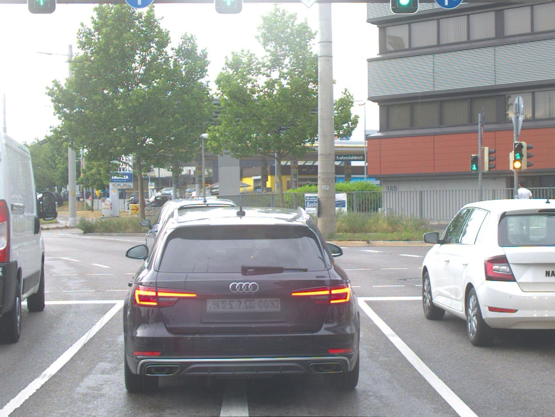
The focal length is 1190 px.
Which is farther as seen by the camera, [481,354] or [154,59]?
[154,59]

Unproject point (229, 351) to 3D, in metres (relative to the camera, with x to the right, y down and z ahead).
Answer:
(-0.32, 0.96, 8.04)

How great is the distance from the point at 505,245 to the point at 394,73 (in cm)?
4974

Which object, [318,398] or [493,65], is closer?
[318,398]

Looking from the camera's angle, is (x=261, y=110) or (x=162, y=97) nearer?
(x=261, y=110)

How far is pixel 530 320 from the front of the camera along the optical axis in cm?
1106

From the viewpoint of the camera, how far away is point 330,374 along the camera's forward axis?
811 cm

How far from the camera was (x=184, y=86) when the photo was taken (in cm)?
5353

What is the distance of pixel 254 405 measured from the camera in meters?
8.13

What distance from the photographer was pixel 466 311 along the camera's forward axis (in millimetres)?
12511

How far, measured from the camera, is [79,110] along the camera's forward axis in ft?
182

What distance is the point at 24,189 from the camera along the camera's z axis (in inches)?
486

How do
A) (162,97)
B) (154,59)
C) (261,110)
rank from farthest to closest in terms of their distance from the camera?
(154,59)
(162,97)
(261,110)

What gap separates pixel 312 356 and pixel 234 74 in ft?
123

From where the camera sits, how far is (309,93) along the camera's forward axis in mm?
45005

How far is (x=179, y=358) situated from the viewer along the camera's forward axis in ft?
26.6

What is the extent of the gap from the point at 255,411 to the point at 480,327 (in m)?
4.12

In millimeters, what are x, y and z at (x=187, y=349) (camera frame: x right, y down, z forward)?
(-607, 946, 8032)

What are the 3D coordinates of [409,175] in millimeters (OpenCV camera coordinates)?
(6691, -1663, 60107)

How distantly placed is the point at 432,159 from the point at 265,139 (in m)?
14.1

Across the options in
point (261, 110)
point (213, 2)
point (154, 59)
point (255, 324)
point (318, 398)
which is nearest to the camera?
point (255, 324)

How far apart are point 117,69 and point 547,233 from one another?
43.5 meters

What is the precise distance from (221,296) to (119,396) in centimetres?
95
